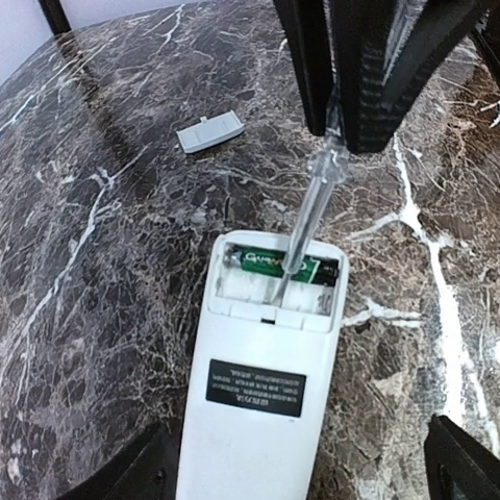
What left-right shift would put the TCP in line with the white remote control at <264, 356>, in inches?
0.5 to the left
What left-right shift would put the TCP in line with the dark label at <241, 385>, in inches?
0.9 to the left
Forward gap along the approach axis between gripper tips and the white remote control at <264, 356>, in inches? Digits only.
1.6
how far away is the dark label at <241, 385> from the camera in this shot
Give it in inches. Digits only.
5.0
